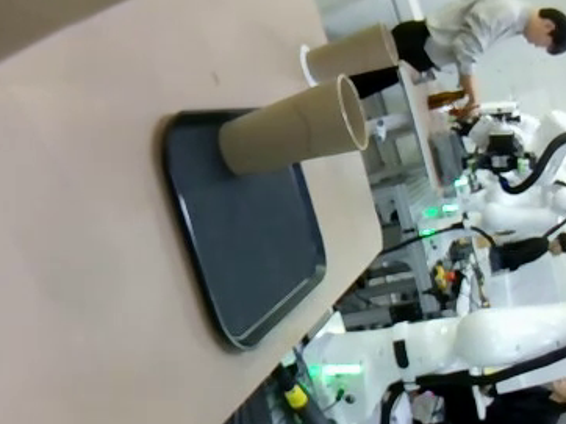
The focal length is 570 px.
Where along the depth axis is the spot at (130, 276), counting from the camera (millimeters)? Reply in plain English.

About 475 mm from the camera.

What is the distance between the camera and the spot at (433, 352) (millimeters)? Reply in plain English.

About 1035 mm.

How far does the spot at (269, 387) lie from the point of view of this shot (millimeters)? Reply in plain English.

Approximately 896 mm.

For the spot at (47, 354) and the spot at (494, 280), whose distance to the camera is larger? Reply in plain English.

I think the spot at (494, 280).

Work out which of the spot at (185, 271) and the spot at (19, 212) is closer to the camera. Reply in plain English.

The spot at (19, 212) is closer.

